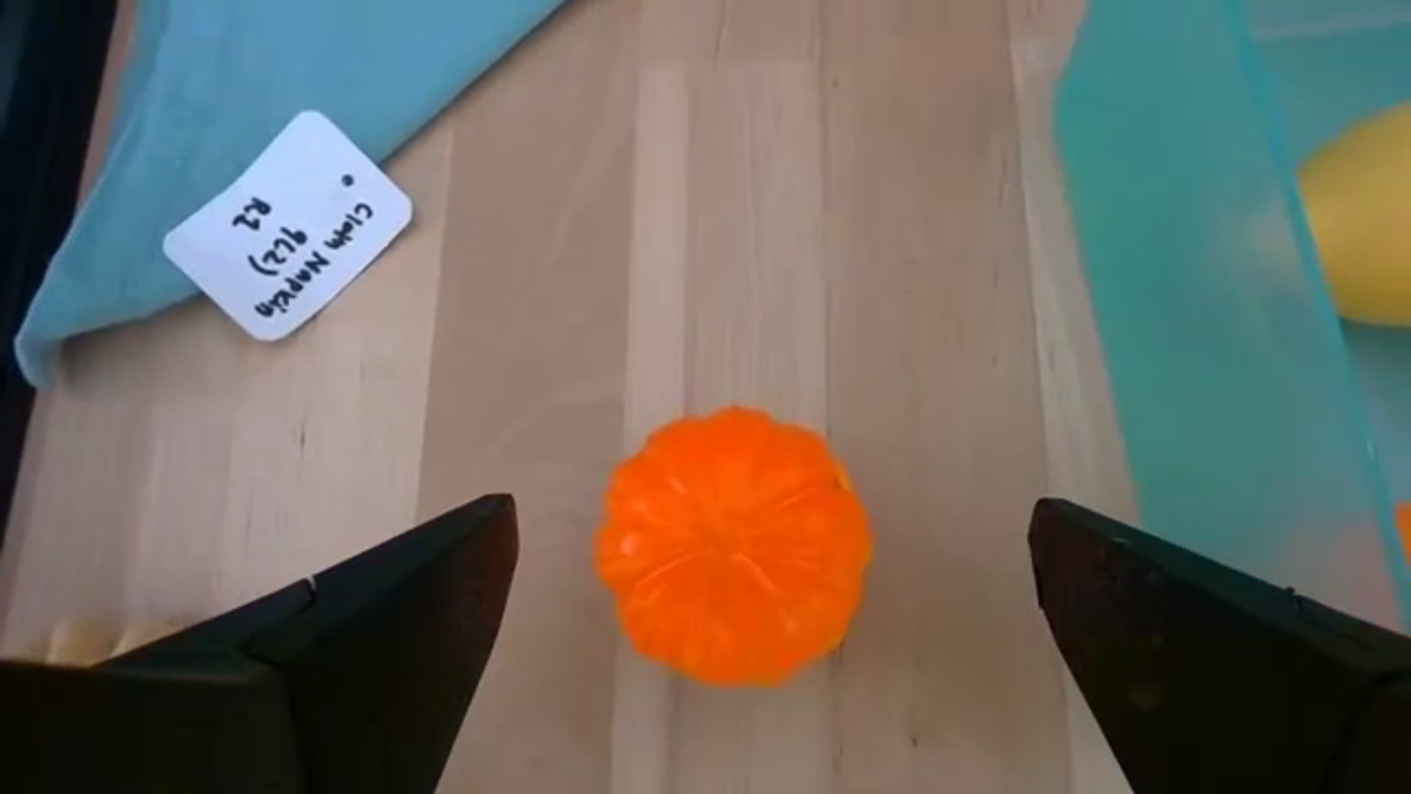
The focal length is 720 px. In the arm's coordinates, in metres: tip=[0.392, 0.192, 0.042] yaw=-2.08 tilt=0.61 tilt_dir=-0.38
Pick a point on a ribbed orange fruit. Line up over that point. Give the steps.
Ribbed orange fruit: at (733, 541)
Where the gripper would land: (778, 533)
Error right in the image ≈ -0.007 m
Error up in the image ≈ -0.002 m
Image right, in the arm's axes = (cos(yaw), sin(yaw)) = (cos(-2.08), sin(-2.08)) = (-0.487, -0.873)
Image up, in the arm's axes = (-sin(yaw), cos(yaw)) = (0.873, -0.487)
Move = error right * image right + error up * image up = -0.007 * (-0.487, -0.873) + (-0.002) * (0.873, -0.487) = (0.002, 0.007) m
Goal = tip + move = (0.392, 0.192) + (0.002, 0.007) = (0.394, 0.199) m
Length of the move = sqrt(0.002^2 + 0.007^2) = 0.007 m
Lined up already (within 0.02 m)? 0.007 < 0.02, so yes
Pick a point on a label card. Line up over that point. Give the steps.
Label card: at (289, 226)
Where the gripper would land: (778, 533)
Error right in the image ≈ -0.115 m
Error up in the image ≈ 0.075 m
Image right, in the arm's axes = (cos(yaw), sin(yaw)) = (cos(-2.08), sin(-2.08)) = (-0.487, -0.873)
Image up, in the arm's axes = (-sin(yaw), cos(yaw)) = (0.873, -0.487)
Move = error right * image right + error up * image up = -0.115 * (-0.487, -0.873) + 0.075 * (0.873, -0.487) = (0.121, 0.064) m
Goal = tip + move = (0.392, 0.192) + (0.121, 0.064) = (0.513, 0.256) m
Length of the move = sqrt(0.121^2 + 0.064^2) = 0.137 m
Lined up already (within 0.02 m)? 0.137 >= 0.02, so no
